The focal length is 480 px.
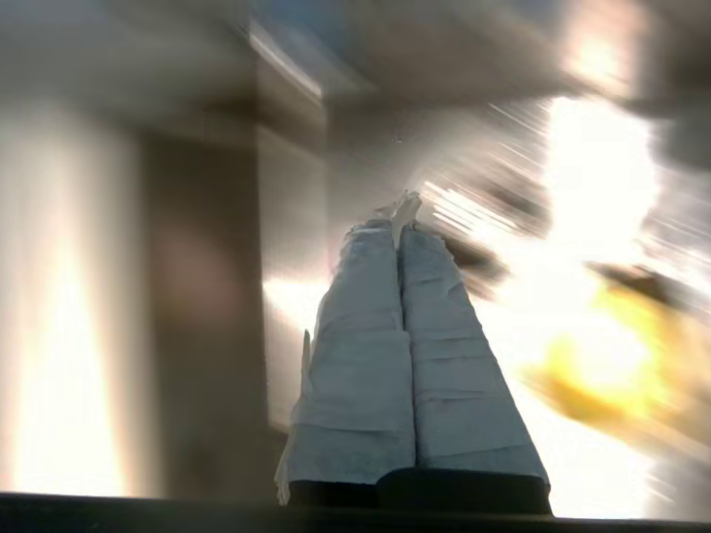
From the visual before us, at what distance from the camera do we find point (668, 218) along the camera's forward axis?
37.4 centimetres

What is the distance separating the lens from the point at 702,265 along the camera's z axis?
36.1 cm

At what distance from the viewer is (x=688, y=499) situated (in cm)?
37.1

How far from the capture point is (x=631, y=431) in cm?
39.0

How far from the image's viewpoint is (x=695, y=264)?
36.4 centimetres

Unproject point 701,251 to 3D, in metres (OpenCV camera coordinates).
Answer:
(0.261, -0.011, 0.362)

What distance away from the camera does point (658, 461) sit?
381 millimetres

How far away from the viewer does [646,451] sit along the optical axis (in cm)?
38.5

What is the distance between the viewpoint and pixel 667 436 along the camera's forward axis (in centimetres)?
37.7

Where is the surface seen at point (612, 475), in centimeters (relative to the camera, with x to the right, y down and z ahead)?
(21.5, 17.5, 39.9)

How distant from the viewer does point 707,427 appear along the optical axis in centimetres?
36.3

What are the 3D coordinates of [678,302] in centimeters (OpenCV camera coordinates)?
(24.8, 2.8, 36.9)
